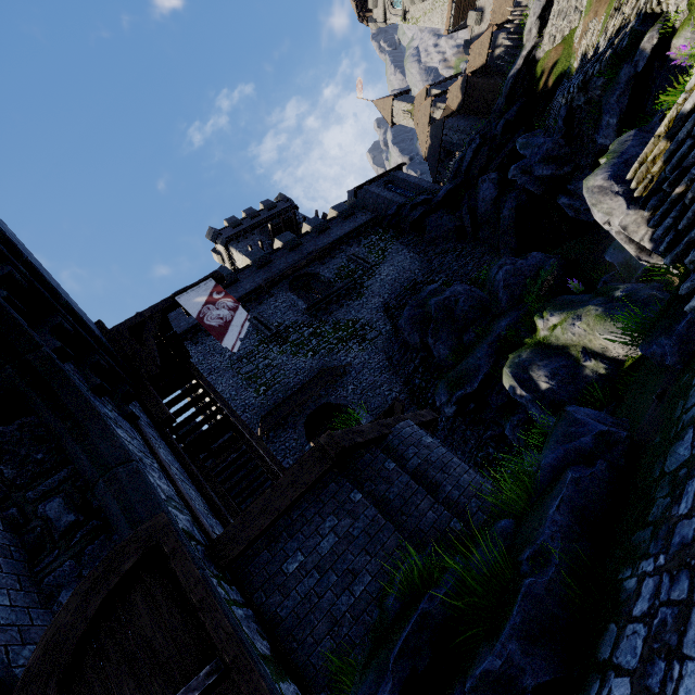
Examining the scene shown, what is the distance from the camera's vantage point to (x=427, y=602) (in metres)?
3.93

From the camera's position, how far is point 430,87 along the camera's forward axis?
4406 cm

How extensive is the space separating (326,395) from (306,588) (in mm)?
14057

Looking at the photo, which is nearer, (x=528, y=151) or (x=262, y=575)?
(x=262, y=575)

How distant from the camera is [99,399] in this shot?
600cm

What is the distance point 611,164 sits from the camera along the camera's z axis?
7.70 m

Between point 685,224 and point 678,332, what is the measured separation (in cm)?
178

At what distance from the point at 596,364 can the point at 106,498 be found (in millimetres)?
11265

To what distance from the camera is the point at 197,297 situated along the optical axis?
9.24 meters

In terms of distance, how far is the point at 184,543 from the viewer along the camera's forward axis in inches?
137

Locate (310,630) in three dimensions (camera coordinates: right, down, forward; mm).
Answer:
(-535, 4042, 4965)

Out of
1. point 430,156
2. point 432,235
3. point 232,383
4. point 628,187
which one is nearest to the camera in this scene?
point 628,187

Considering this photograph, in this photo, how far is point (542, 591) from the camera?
136 inches

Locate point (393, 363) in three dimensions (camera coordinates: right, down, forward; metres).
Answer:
(2.70, 0.92, 20.33)

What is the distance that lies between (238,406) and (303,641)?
15.3 metres

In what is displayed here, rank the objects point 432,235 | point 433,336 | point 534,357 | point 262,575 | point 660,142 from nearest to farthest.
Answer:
point 262,575
point 660,142
point 534,357
point 433,336
point 432,235

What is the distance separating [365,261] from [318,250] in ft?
12.0

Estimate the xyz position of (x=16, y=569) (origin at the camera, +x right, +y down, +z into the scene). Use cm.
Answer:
(-309, 207, 325)

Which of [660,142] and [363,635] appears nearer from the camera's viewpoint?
[363,635]

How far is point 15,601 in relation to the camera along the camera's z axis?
299 centimetres

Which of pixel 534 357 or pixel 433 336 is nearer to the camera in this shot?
pixel 534 357

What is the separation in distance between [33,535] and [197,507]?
3.34 m

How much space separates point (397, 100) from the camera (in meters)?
51.3
